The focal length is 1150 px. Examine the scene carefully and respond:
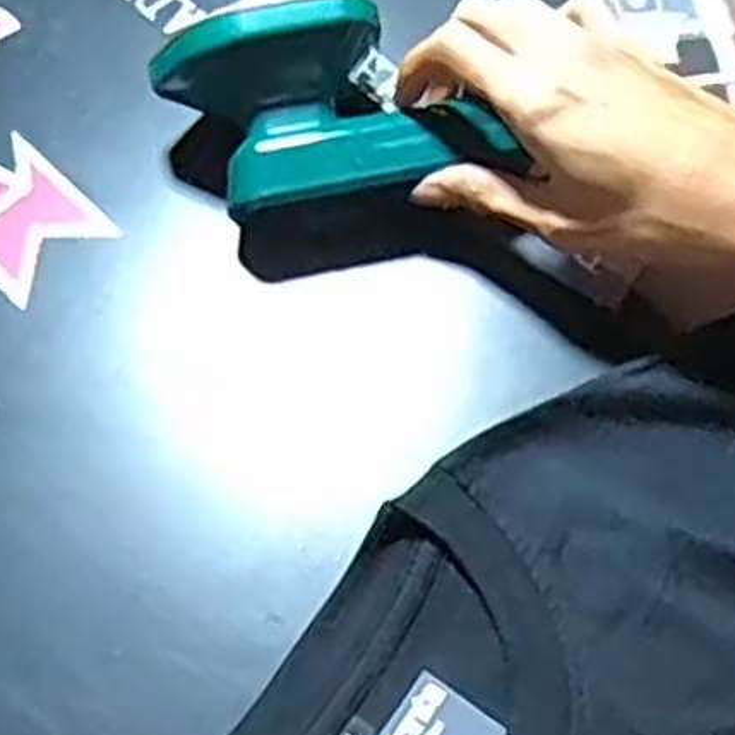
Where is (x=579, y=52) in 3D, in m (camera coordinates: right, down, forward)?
(0.080, -0.118, 0.424)

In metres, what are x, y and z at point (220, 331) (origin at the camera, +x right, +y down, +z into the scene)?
(-0.061, -0.015, 0.476)

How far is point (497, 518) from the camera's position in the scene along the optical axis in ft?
1.38

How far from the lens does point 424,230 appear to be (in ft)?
1.59

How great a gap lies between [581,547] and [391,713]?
0.294ft

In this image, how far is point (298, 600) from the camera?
0.43 m

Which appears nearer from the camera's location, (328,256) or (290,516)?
(290,516)

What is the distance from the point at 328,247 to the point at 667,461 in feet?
0.55

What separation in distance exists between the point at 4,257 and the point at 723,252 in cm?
30.0

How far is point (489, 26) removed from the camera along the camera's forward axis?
1.435ft

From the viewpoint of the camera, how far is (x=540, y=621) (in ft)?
1.33

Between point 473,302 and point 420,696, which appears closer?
point 420,696

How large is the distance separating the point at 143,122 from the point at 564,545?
0.27 metres

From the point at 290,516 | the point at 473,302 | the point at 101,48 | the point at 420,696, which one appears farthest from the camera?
the point at 101,48

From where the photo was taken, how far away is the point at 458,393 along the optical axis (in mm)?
464

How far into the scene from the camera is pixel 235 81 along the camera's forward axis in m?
0.51

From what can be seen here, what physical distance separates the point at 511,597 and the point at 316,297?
15.3cm

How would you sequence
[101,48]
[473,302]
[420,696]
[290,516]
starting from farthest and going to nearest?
[101,48]
[473,302]
[290,516]
[420,696]

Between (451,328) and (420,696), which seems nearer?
(420,696)

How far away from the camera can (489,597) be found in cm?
41.0

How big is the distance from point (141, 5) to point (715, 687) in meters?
0.41

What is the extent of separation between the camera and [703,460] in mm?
436

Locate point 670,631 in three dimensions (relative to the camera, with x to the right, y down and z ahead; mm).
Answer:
(106, 92, 404)
